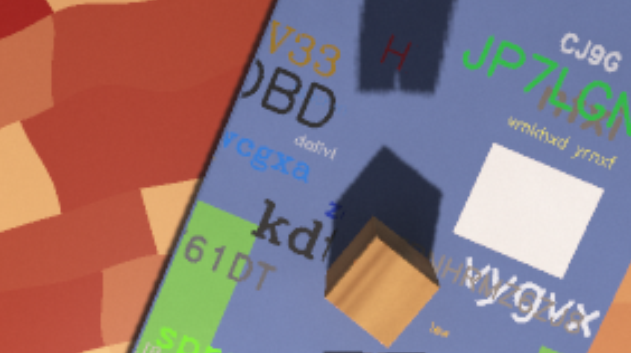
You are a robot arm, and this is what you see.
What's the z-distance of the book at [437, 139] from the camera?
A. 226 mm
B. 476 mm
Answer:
A.
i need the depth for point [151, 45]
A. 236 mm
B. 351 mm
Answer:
A.
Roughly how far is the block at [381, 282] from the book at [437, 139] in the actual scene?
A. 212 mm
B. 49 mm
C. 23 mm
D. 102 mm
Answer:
B.
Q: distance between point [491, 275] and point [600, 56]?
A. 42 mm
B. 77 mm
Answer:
B.
